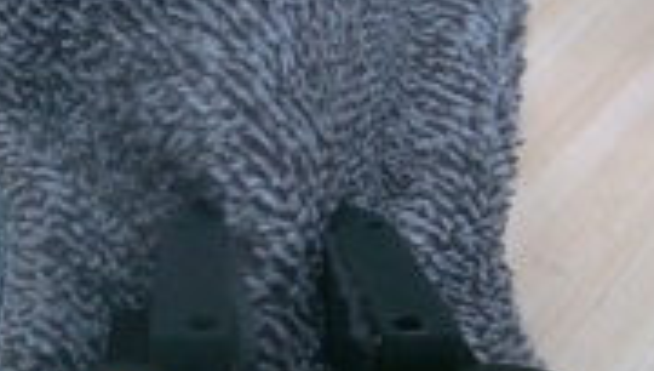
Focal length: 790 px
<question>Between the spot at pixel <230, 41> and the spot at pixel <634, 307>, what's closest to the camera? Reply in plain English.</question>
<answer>Of the spot at pixel <230, 41> and the spot at pixel <634, 307>, the lower depth value goes to the spot at pixel <230, 41>.</answer>
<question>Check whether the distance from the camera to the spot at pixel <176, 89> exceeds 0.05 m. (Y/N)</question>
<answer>Y</answer>
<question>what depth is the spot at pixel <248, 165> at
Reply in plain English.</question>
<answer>The picture puts the spot at pixel <248, 165> at a depth of 0.087 m.</answer>
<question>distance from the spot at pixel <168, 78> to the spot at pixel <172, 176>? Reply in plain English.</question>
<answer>The 3D distance between the spot at pixel <168, 78> and the spot at pixel <172, 176> comes to 0.011 m.</answer>
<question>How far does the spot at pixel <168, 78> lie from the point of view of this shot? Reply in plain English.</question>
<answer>The scene depth at the spot at pixel <168, 78> is 0.087 m.</answer>
